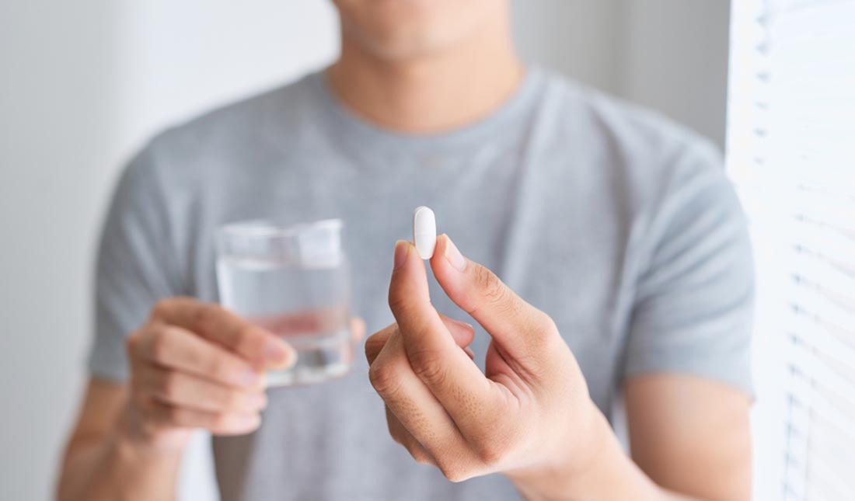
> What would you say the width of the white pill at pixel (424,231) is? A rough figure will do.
9 mm
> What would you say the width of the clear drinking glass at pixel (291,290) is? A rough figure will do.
65 mm
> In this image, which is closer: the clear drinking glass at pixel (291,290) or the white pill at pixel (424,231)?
The white pill
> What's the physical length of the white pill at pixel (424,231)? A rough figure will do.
20 mm
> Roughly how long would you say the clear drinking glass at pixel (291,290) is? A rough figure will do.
98 mm
